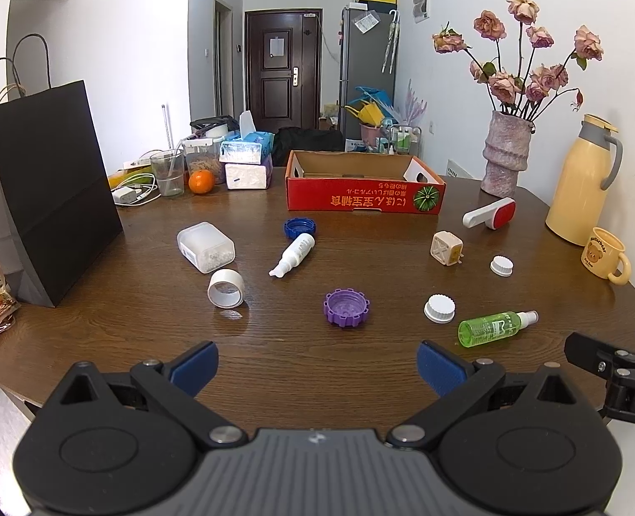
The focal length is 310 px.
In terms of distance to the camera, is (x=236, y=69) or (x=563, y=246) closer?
(x=563, y=246)

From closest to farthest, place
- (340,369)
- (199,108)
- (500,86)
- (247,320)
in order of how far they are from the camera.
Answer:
(340,369), (247,320), (500,86), (199,108)

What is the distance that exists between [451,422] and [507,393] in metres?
0.033

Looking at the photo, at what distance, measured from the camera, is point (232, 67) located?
3618 millimetres

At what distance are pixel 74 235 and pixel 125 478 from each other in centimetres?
54.3

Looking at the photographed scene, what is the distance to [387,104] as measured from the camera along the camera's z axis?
2575mm

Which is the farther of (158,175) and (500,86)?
(158,175)

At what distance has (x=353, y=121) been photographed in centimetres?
305.3

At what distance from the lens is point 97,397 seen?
6.3 cm

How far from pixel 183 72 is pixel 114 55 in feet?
2.828

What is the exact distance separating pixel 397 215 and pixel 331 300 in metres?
0.318

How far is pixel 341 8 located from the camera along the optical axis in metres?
3.595

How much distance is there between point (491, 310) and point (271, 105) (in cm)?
493.7

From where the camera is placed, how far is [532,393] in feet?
0.214

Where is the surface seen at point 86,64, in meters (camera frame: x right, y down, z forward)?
(-2.409, -2.054, 2.104)

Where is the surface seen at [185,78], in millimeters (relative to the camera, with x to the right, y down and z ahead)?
(-1222, -1679, 2373)

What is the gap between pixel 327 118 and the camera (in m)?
4.394

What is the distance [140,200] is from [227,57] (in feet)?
12.745

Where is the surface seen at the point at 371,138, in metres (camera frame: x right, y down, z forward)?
(0.510, -1.133, 2.782)

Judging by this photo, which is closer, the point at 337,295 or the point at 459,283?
the point at 337,295

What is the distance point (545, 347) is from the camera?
1.070ft

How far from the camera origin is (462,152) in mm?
1540

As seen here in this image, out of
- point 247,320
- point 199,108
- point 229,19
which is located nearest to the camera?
point 247,320
